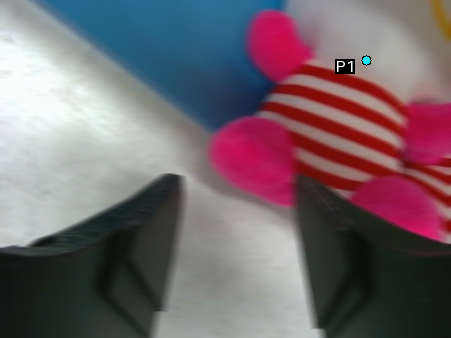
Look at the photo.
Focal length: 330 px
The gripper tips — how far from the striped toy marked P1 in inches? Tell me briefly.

Right now, the striped toy marked P1 is 3.8 inches from the gripper tips.

